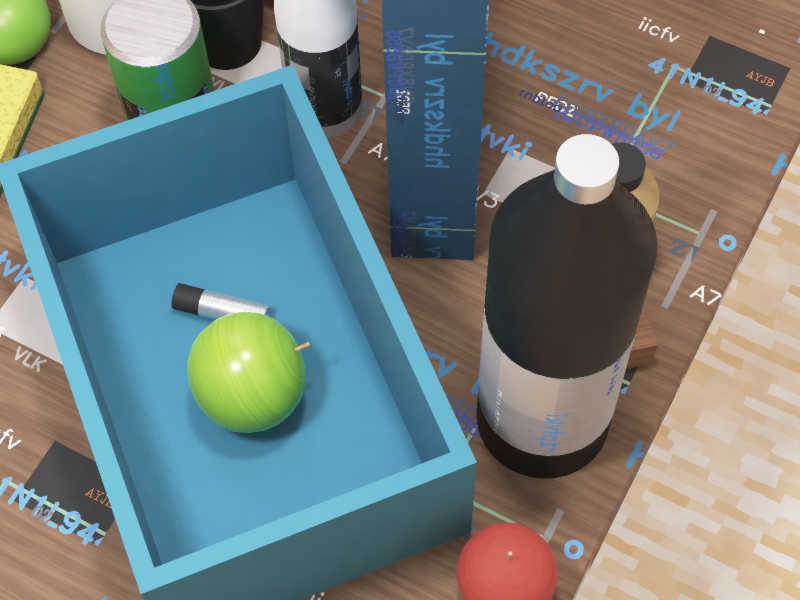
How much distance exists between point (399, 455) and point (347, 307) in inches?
4.50

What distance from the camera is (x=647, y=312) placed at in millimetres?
1045

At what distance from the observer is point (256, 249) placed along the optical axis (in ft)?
3.507

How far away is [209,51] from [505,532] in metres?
0.430

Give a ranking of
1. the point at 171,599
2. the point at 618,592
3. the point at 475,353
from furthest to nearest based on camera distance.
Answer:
the point at 618,592
the point at 475,353
the point at 171,599

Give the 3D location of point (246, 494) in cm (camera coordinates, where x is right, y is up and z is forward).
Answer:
(-9.9, -12.5, 98.5)

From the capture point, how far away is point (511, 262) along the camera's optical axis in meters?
0.787

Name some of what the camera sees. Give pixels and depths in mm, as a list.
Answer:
- bottle (561, 311): 784 mm

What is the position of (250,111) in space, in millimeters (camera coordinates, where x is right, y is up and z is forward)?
(-98, 124, 1004)

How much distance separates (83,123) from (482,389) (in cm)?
38.2

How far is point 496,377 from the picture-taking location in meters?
0.897

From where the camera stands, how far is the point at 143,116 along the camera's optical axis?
3.218 feet

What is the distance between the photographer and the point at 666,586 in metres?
1.651

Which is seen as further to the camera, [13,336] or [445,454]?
[13,336]

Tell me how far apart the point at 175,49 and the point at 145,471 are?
0.276 meters

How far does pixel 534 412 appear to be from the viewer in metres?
0.901

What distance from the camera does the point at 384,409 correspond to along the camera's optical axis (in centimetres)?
101.1

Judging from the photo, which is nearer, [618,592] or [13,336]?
[13,336]
